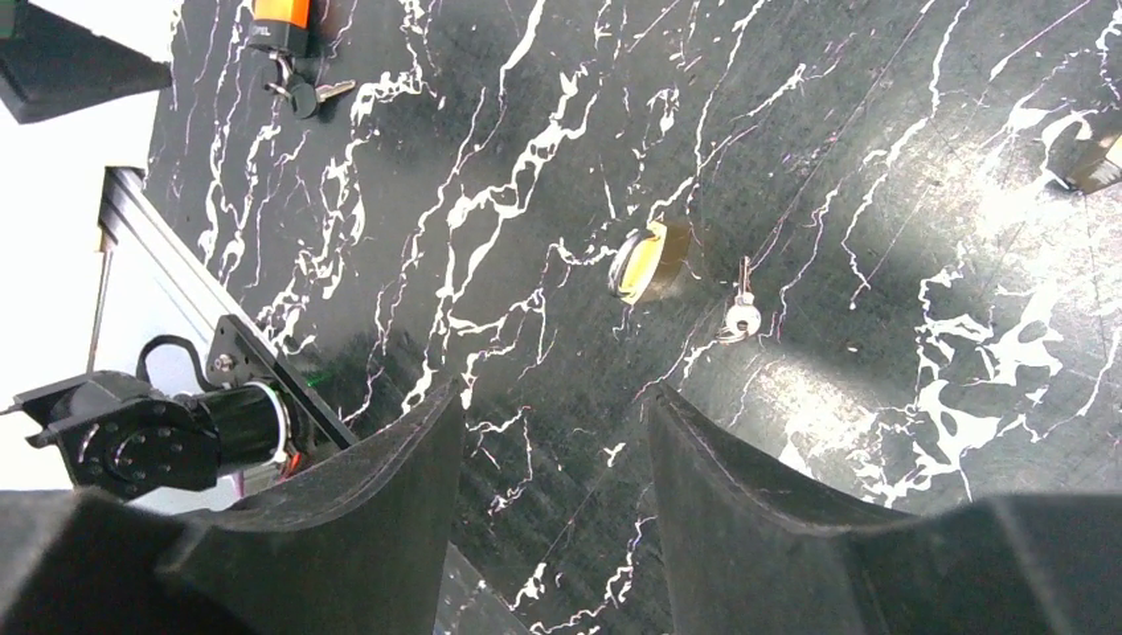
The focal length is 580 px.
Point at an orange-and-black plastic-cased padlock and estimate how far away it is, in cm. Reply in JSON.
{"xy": [278, 32], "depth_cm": 36.4}
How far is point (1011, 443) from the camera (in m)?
0.207
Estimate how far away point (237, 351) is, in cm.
46.6
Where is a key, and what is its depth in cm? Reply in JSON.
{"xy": [310, 95], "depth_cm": 37.5}
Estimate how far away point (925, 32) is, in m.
0.206
